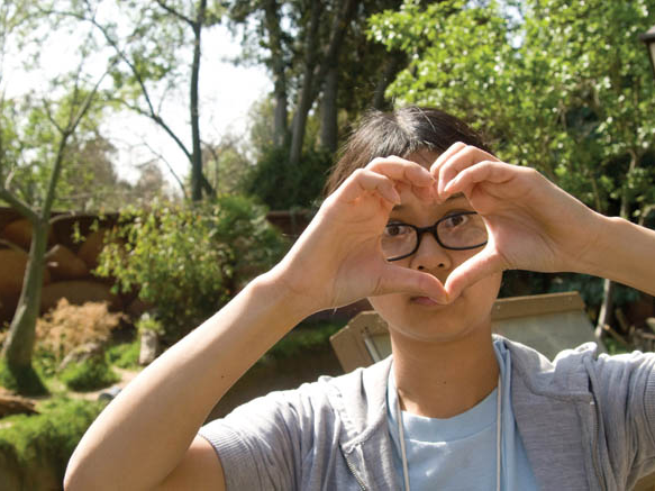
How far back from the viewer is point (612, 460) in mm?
1248

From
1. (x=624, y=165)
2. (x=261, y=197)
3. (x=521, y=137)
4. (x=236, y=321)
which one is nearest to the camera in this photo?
(x=236, y=321)

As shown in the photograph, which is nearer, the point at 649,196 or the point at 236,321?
the point at 236,321

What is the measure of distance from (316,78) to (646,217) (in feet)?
19.9

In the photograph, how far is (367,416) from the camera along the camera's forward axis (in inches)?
53.3

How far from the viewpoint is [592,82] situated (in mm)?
5916

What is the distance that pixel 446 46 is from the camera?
5.77 meters

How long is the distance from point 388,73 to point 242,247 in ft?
10.1

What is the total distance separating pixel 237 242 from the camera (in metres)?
7.51

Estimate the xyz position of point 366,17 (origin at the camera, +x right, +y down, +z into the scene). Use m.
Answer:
(0.64, -3.73, 11.12)

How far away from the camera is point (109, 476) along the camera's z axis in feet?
3.65

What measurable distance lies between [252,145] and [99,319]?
13127mm

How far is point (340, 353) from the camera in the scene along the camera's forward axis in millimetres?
2524

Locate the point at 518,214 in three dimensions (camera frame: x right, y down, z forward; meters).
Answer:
(0.36, -0.06, 1.29)

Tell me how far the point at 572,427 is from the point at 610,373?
0.46ft

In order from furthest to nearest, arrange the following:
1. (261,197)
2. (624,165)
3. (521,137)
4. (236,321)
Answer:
(261,197) → (624,165) → (521,137) → (236,321)

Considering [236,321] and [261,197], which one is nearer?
[236,321]

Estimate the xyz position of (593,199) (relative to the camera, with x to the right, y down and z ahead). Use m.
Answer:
(2.39, -0.41, 6.14)

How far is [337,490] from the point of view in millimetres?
1276

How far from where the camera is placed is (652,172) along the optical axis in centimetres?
658

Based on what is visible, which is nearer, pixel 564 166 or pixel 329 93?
pixel 564 166

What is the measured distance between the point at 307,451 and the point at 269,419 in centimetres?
10

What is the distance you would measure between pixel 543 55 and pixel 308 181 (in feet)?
19.3
